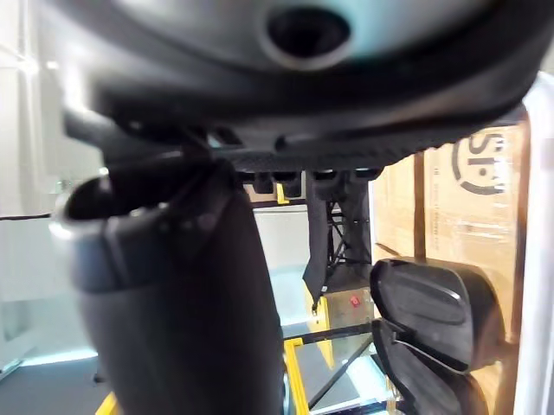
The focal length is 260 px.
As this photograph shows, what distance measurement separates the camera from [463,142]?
32.0 cm

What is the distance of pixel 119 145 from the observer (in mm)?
69

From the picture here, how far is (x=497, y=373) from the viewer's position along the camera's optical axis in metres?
0.333

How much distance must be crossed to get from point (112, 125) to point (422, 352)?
51.9 cm

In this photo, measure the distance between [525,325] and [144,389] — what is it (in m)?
0.378

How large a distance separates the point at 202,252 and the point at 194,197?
14 millimetres

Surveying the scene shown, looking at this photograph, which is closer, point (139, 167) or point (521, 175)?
point (139, 167)

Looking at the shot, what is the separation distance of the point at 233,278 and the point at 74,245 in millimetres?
37

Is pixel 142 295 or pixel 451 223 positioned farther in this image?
pixel 451 223

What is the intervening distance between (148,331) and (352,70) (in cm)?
7.6

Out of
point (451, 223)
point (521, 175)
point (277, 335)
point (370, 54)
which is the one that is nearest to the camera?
point (370, 54)

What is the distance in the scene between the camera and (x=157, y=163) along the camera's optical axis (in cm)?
7.1

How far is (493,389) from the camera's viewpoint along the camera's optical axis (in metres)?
0.341

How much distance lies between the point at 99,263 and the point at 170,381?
0.035 m

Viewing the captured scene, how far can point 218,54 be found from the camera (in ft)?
0.178

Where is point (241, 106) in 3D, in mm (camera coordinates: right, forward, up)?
(-10, 63, 25)

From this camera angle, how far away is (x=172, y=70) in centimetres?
5.6

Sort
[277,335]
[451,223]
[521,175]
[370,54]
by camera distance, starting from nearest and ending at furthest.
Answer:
[370,54] → [277,335] → [521,175] → [451,223]

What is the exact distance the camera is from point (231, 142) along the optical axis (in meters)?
0.072

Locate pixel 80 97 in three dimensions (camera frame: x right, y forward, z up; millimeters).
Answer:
(-48, 62, 28)

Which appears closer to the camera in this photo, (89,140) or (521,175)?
(89,140)

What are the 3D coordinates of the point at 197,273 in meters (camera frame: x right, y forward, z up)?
(-0.021, 0.064, -0.015)

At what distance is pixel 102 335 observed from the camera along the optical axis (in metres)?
0.062
